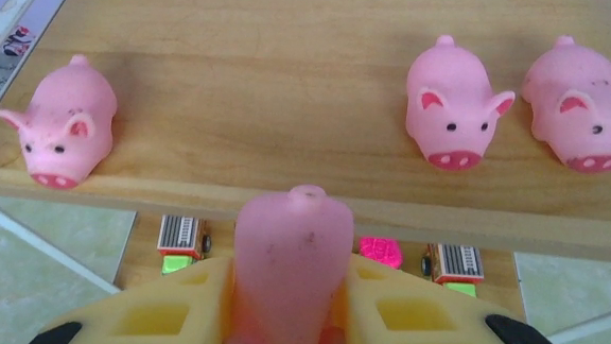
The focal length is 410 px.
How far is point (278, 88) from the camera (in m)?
0.181
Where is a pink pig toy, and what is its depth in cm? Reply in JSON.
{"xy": [65, 124], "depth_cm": 14.3}
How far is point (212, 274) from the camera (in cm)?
8.0
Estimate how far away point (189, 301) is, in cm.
7.0
